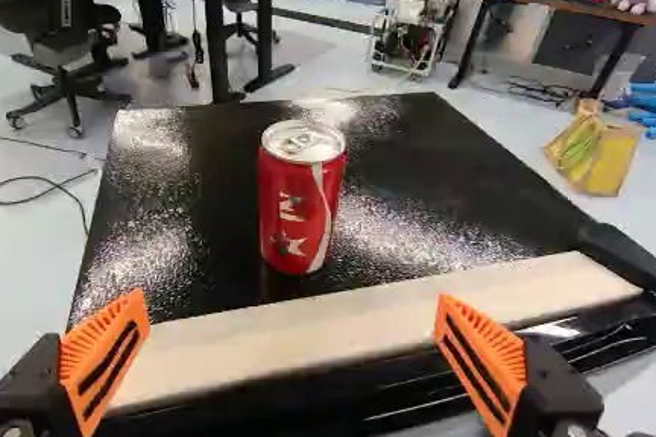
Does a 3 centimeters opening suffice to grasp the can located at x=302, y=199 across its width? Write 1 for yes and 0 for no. 0
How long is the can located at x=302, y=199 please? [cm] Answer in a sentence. Physically, the can located at x=302, y=199 is about 11.5 centimeters in length.
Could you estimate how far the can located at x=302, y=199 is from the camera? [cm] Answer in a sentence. The distance from the camera to the can located at x=302, y=199 comes out to 24.1 centimeters.
